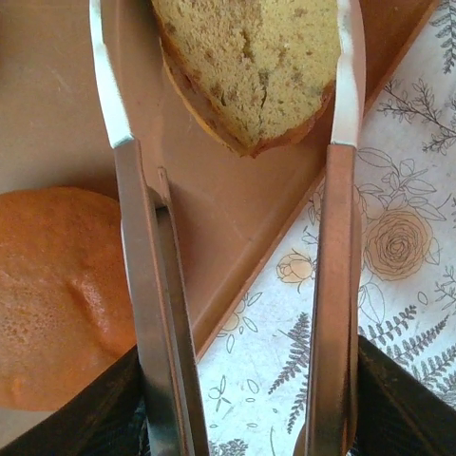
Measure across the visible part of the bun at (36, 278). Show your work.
Real size: about 8.4 cm
Endpoints: (36, 189), (36, 409)
Size in pixels = 409 - 189 = 220 px
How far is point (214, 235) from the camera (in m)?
0.180
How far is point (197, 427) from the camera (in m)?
0.088
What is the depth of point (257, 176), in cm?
17.8
